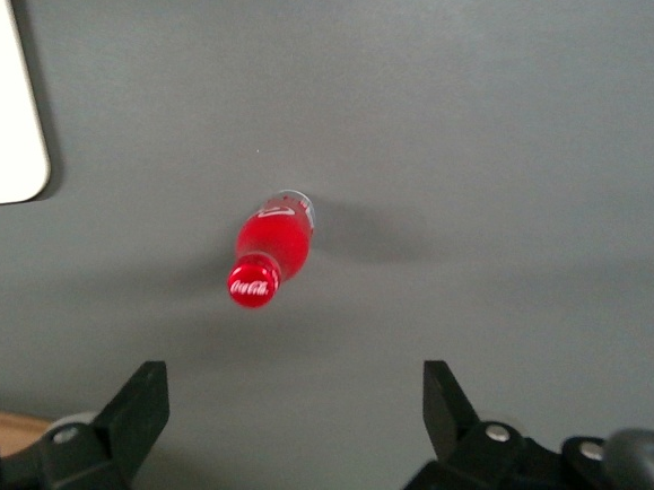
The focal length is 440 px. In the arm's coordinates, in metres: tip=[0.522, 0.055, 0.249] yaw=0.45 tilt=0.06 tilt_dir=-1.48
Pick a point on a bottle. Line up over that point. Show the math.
Bottle: pixel (273, 238)
Where the gripper would land: (314, 226)
Gap right in the picture ≈ -0.018 m
Gap up in the picture ≈ 0.022 m (measured in the arm's xy plane; from this camera angle, the point appears below the landing spot)
Picture right, in the arm's axes = (cos(yaw), sin(yaw)) = (cos(0.45), sin(0.45)) = (0.900, 0.435)
Picture up, in the arm's axes = (-sin(yaw), cos(yaw)) = (-0.435, 0.900)
Move = gap right × picture right + gap up × picture up = -0.018 × (0.900, 0.435) + 0.022 × (-0.435, 0.900) = (-0.026, 0.012) m
Target = tip + move = (0.522, 0.055) + (-0.026, 0.012) = (0.496, 0.067) m
Length of the move = √((-0.026)² + 0.012²) = 0.029 m
Already lined up (within 0.02 m)? 0.029 ≥ 0.02, so no
